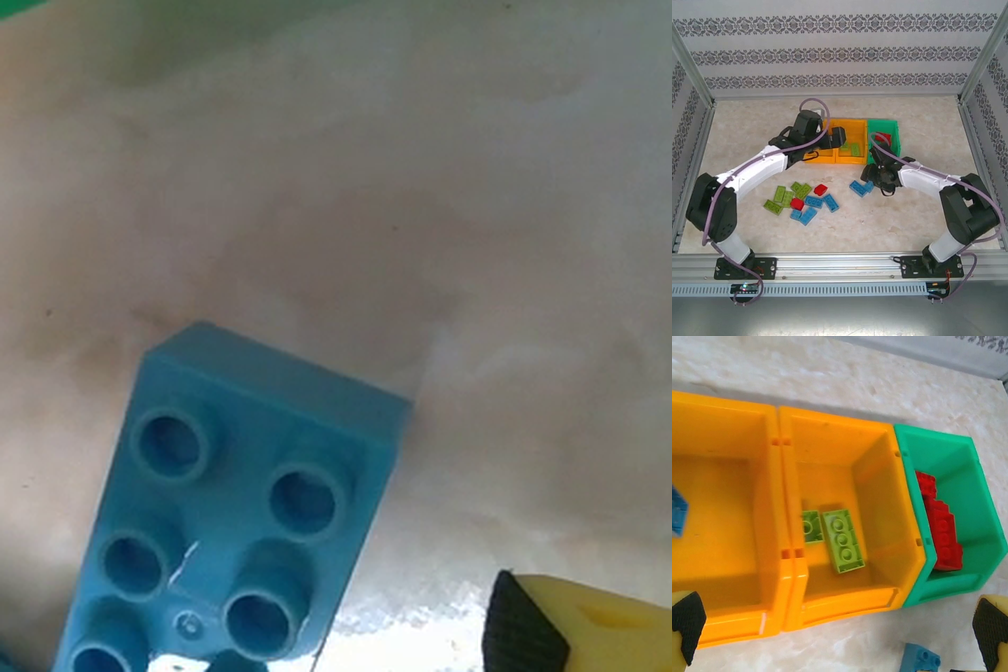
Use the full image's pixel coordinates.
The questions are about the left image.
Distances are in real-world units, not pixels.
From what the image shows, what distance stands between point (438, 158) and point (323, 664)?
7.3 cm

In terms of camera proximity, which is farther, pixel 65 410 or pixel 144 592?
pixel 65 410

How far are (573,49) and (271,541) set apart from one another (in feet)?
0.220

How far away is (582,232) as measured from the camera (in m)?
0.104

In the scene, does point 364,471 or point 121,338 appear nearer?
point 364,471

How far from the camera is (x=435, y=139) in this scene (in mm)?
104

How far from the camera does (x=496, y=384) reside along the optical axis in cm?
11.0

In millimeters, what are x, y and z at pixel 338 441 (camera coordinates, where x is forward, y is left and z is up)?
(95, 0, -12)

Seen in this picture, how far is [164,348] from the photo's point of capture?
100 mm

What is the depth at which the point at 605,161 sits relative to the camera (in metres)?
0.102

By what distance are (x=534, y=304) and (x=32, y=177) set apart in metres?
0.070

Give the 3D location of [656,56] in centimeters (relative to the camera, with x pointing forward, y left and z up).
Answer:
(9.9, -3.6, 3.2)

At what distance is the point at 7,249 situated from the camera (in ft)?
0.383

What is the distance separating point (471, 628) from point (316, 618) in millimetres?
27

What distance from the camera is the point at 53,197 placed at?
0.374 feet

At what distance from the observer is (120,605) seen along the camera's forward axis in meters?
0.105
